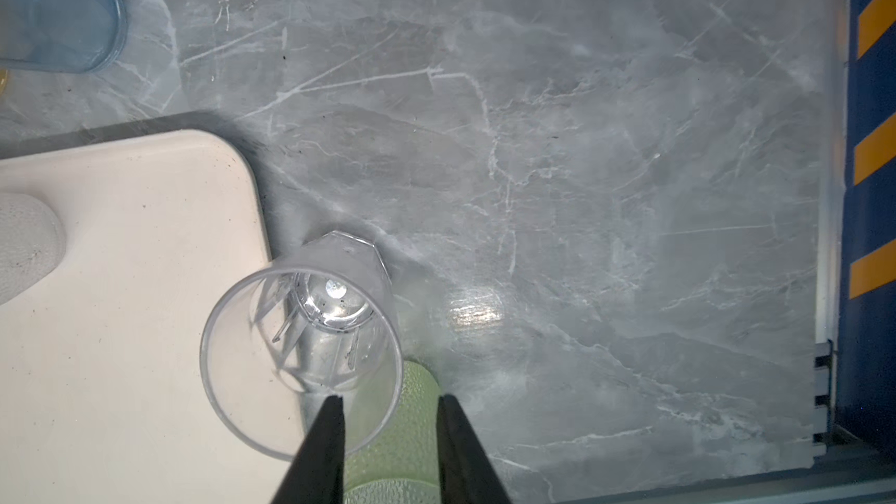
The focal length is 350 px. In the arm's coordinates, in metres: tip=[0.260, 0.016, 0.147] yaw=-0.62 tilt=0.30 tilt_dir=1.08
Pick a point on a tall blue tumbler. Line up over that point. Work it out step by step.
Tall blue tumbler: at (10, 0)
Spot straight below the gripper: (401, 258)
Offset right in the image: about -0.158 m
Offset up in the image: about 0.122 m
Image right, in the arm's axes = (cos(yaw), sin(yaw)) = (cos(-0.62), sin(-0.62)) = (0.814, -0.581)
Image up, in the arm's axes = (-sin(yaw), cos(yaw)) = (0.581, 0.814)
Move = offset right * image right + offset up * image up = -0.158 * (0.814, -0.581) + 0.122 * (0.581, 0.814) = (-0.058, 0.191) m
New position = tip + move = (0.260, 0.016) + (-0.058, 0.191) = (0.202, 0.207) m
Length of the move = sqrt((-0.058)^2 + 0.191^2) = 0.200 m
Lined up to begin with (within 0.02 m)? 0.200 >= 0.02, so no
